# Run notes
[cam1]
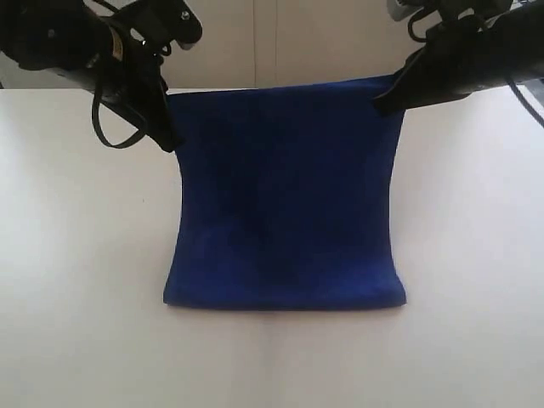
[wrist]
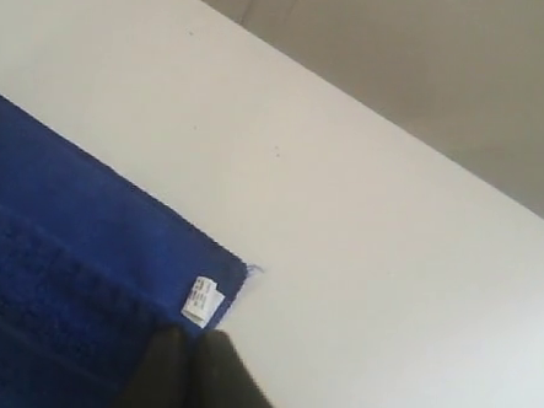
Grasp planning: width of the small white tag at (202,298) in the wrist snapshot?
1.9 cm
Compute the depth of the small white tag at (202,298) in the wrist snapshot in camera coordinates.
36.4 cm
